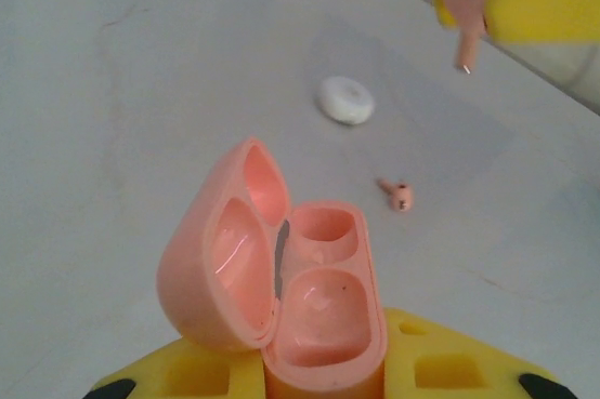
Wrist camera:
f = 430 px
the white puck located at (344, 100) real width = 5.0 cm
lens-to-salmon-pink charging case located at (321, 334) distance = 7.6 cm
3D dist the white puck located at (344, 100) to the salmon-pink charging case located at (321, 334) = 29.6 cm
